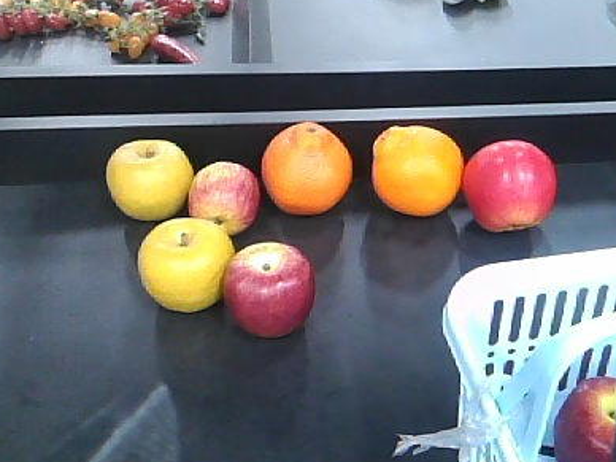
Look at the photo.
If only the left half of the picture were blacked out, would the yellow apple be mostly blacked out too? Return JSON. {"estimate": "yes"}
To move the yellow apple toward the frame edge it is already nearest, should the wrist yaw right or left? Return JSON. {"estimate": "right"}
